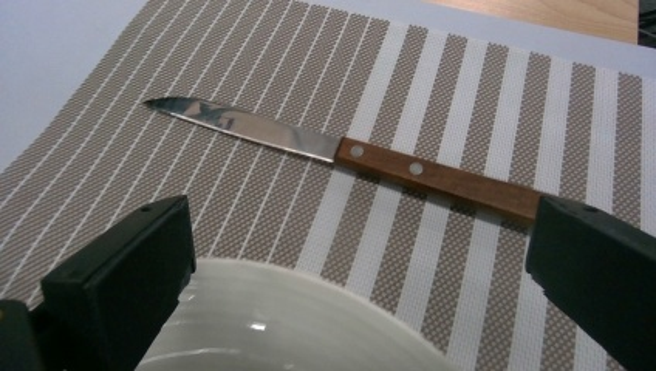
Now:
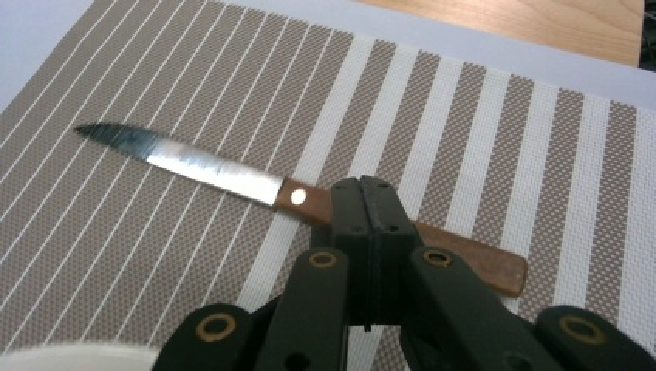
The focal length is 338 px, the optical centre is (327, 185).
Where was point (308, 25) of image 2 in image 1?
[348, 14]
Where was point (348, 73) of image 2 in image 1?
[388, 53]
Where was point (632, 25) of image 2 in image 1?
[629, 15]
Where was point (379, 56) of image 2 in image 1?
[414, 39]
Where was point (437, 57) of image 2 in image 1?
[464, 39]
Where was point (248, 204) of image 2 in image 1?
[307, 163]
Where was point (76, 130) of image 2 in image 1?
[146, 103]
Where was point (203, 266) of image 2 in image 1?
[272, 215]
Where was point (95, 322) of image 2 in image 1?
hidden
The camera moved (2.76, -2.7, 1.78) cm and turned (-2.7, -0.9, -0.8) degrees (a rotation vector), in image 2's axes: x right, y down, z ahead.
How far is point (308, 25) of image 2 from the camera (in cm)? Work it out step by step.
Match in image 1: (348, 14)
Lens distortion: small
Without the rotation = (348, 14) rotated by (2.7, 0.9, 0.8) degrees = (357, -6)
Parallax in x = 357 − 308 = 49 px
Pixels from centre = 357 − 327 = 30 px
Depth = (focal length × move right − pixels from centre × move ahead) ÷ parallax = (338 × 2.76 − 30 × 1.78) ÷ 49 = (932.88 − 53.4) ÷ 49 = 879.48 ÷ 49 = 17.9 cm
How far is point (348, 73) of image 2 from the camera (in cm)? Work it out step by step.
Match in image 1: (388, 53)
Lens distortion: small
Without the rotation = (388, 53) rotated by (2.7, 0.9, 0.8) degrees = (397, 35)
Parallax in x = 397 − 348 = 49 px
Pixels from centre = 397 − 327 = 70 px
Depth = (focal length × move right − pixels from centre × move ahead) ÷ parallax = (338 × 2.76 − 70 × 1.78) ÷ 49 = (932.88 − 124.6) ÷ 49 = 808.28 ÷ 49 = 16.5 cm
